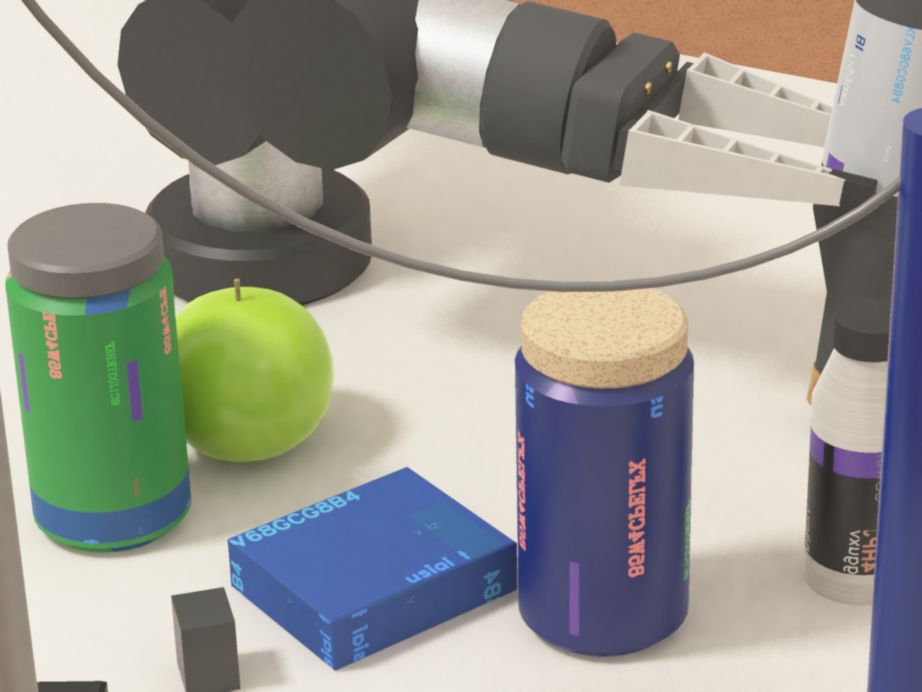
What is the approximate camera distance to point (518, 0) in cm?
348.0

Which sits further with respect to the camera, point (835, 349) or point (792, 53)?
point (792, 53)

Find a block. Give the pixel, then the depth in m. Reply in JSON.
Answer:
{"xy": [206, 641], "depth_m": 1.023}

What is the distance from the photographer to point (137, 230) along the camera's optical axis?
3.570 ft

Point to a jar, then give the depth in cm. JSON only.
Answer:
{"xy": [98, 376], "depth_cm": 108.0}

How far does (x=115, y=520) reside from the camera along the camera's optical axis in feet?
3.655

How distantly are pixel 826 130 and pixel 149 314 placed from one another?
0.326 meters

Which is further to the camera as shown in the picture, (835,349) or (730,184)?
(730,184)

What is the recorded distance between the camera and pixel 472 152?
148.4cm

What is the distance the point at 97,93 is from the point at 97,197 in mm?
147

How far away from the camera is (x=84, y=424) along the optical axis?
3.577ft

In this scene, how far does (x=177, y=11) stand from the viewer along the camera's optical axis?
1.259 meters

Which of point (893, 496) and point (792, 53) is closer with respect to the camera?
point (893, 496)

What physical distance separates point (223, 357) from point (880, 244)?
292 millimetres

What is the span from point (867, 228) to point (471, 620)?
24.5 centimetres

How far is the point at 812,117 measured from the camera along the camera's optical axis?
1.188 meters

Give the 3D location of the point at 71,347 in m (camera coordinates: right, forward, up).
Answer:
(-0.161, 1.073, 0.000)

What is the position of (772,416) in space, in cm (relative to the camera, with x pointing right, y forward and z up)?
(14.6, 121.7, -3.3)

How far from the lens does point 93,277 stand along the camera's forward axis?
106.1 cm
